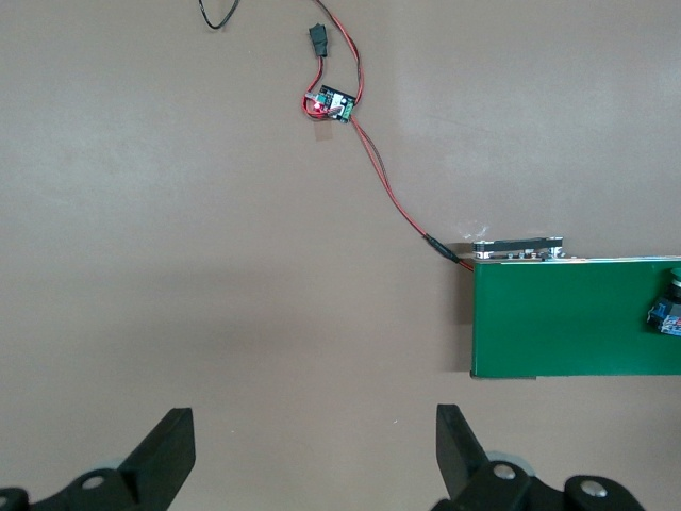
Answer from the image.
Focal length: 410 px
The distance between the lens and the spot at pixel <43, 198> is 58.9 centimeters.
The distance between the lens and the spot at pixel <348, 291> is 59.2 centimeters.
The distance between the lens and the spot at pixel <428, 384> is 60.8 centimeters.
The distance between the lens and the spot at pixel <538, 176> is 55.5 centimeters.
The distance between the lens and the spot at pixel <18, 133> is 57.6 centimeters.
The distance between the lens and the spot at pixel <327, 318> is 59.9 centimeters.
